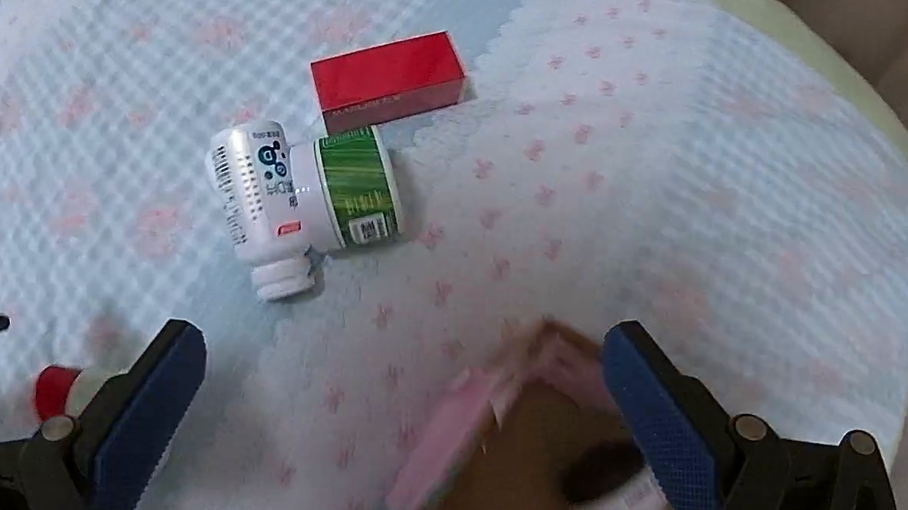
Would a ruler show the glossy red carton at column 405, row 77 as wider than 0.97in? Yes
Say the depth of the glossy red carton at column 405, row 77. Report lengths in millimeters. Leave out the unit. 303
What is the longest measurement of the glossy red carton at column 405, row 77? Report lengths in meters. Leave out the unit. 0.097
